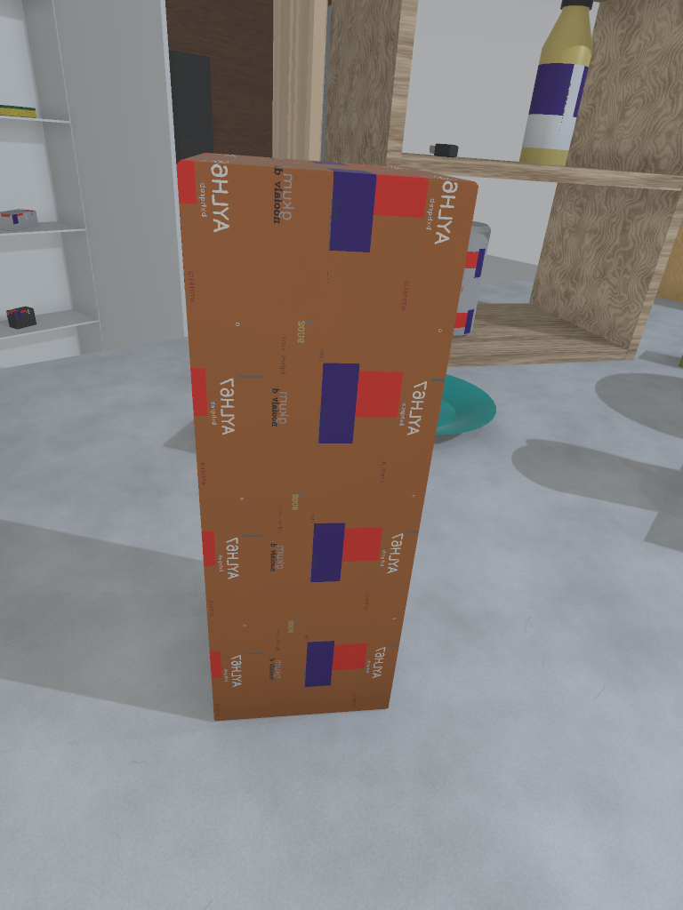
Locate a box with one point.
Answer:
(314, 413)

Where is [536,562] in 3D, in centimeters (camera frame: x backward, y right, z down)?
(-31.9, 11.3, 6.2)

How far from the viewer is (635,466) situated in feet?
1.410

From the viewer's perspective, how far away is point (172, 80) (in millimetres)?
2892

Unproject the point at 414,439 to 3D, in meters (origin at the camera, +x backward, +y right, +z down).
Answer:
(-0.166, 0.022, -0.005)

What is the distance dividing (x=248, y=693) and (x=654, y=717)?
0.171 metres

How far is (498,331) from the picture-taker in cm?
68.3

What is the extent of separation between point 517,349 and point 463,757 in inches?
19.63

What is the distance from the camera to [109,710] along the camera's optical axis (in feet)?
0.722

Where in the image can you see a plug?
(444,150)

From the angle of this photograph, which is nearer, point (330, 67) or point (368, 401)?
point (368, 401)

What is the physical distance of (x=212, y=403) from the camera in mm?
152

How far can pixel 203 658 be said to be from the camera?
0.805 ft

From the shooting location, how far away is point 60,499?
34.0 cm

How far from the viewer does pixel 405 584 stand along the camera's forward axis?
0.640 ft

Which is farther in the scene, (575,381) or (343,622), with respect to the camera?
(575,381)

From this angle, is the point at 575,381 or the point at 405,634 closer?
the point at 405,634

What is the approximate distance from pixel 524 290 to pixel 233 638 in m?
0.928

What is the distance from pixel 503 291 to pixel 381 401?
0.884 m
